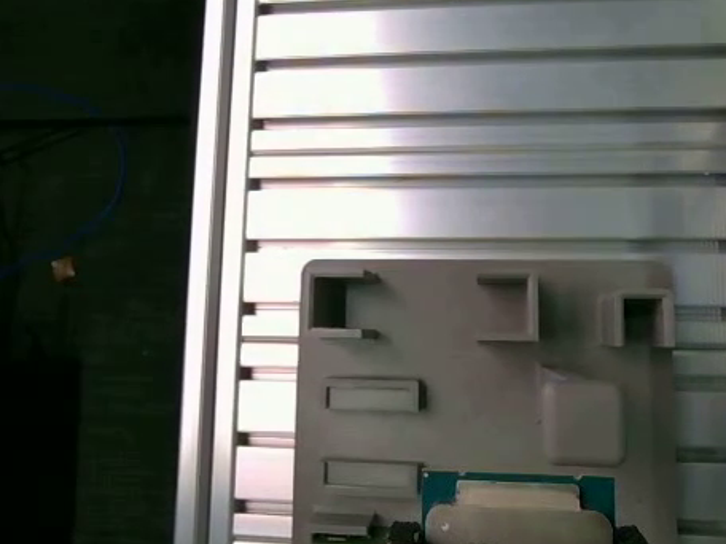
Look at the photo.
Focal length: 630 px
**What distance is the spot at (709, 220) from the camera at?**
35.3 cm

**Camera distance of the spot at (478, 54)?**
38.8 cm

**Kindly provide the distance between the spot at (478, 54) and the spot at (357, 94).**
8.1 cm

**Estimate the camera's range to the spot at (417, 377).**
36.7 cm

